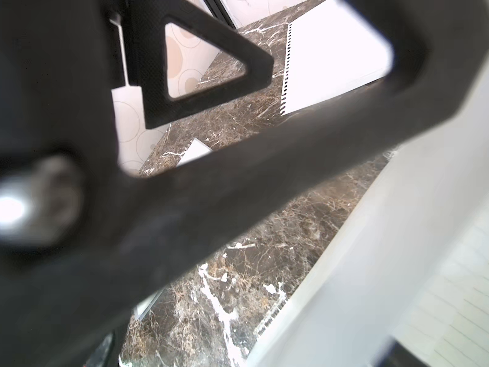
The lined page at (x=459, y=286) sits 135mm from the camera.
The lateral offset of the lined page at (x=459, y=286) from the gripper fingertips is 153mm to the right.
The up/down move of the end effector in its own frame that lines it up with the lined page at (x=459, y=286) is 30mm down.
